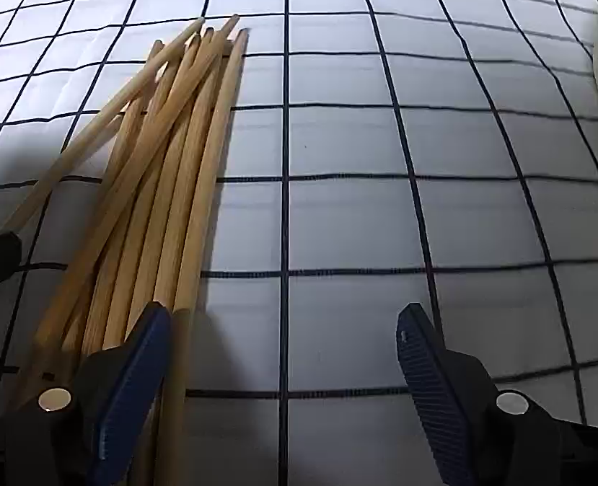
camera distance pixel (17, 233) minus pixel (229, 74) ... -45 millimeters.
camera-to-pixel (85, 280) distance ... 136 millimeters.
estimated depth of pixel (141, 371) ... 93 millimeters.
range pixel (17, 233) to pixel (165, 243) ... 64 millimeters.
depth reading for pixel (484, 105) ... 185 millimeters.
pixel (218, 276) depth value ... 142 millimeters.
